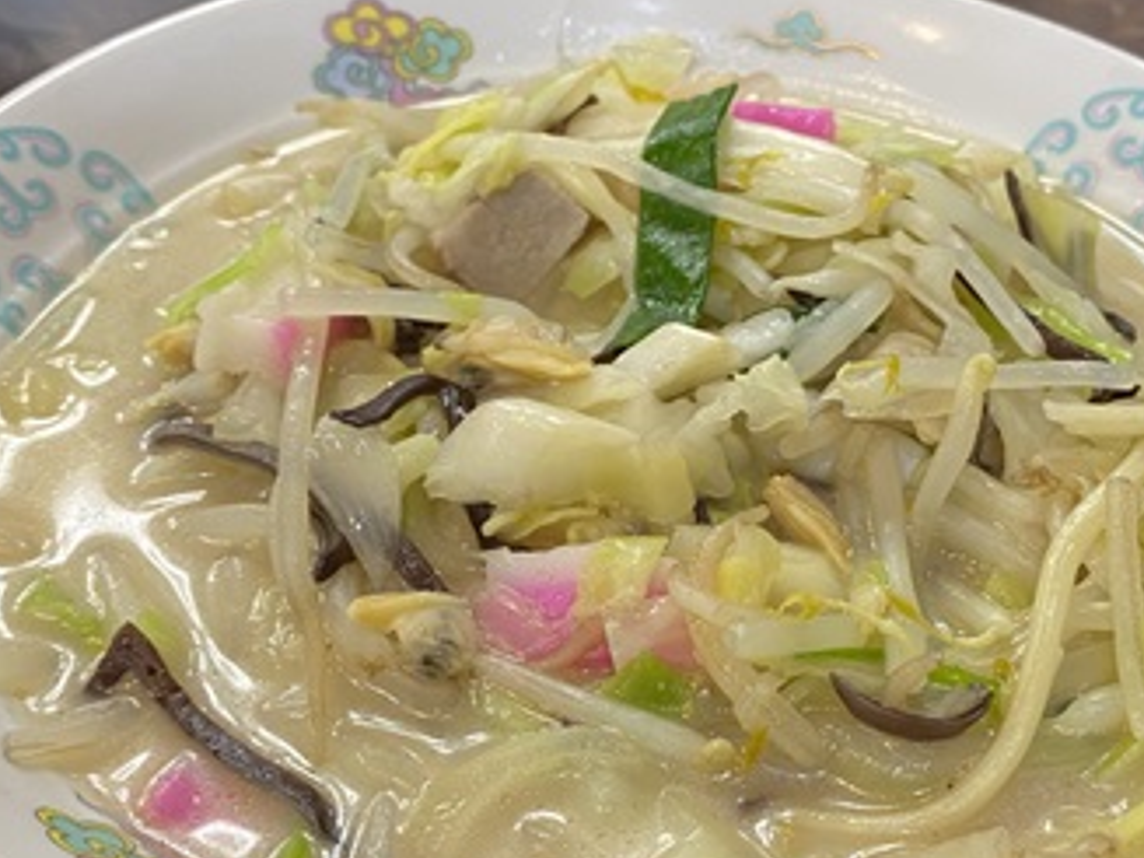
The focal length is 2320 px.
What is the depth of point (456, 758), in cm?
37.5
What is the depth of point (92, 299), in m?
0.431
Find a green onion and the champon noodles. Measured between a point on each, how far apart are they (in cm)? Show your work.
Green onion: at (676, 222), depth ≈ 42.1 cm
Champon noodles: at (655, 541), depth ≈ 38.4 cm
Difference across the image ≈ 5.7 cm
Depth difference = 42.1 - 38.4 = 3.7 cm
Distance = √(difference across the image² + depth difference²) = √(5.7² + 3.7²) = 6.8 cm
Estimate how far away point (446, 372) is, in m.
0.408
